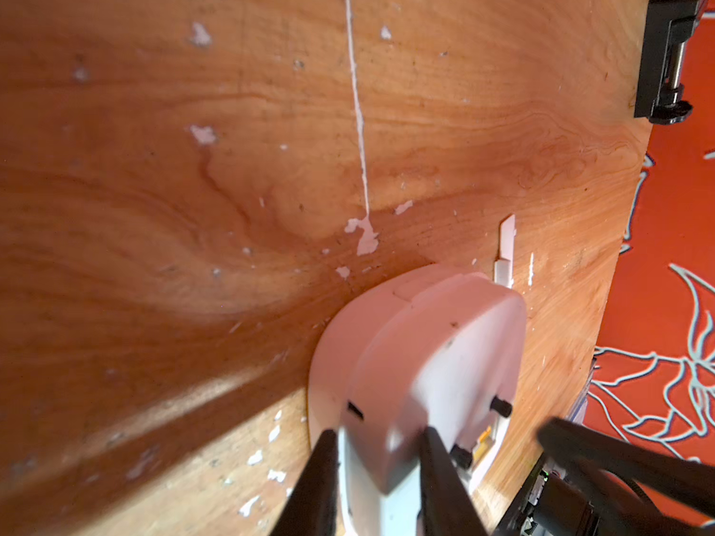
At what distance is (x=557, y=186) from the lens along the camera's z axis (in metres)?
0.225

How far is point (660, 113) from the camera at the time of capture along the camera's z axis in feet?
1.073

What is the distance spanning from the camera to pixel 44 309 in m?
0.063

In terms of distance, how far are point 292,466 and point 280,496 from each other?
0.40 inches

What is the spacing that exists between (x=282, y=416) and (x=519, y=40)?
18.2 centimetres

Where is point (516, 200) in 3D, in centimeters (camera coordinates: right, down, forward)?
(9.6, -3.8, 18.5)

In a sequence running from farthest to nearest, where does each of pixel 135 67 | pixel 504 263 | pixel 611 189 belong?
pixel 611 189 → pixel 504 263 → pixel 135 67

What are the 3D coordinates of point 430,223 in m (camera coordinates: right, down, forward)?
(0.032, -0.018, 0.134)

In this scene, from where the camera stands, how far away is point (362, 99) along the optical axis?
0.316ft

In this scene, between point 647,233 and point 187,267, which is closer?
point 187,267

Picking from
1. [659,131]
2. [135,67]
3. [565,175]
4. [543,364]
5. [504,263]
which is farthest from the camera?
[659,131]

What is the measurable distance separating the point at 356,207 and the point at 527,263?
0.556 feet

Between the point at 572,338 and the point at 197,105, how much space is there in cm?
45.7

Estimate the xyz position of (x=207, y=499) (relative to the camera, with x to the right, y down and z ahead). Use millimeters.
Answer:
(-43, 62, 96)

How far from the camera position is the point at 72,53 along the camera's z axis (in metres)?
0.056

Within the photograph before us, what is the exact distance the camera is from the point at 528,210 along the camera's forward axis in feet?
0.659

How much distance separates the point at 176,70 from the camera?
66mm

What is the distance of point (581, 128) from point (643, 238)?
434mm

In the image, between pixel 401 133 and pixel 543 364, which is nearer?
pixel 401 133

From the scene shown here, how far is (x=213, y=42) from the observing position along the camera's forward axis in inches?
2.71

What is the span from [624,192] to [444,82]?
418mm

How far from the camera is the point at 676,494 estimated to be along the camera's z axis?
0.409ft

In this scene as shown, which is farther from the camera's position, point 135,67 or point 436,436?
point 436,436
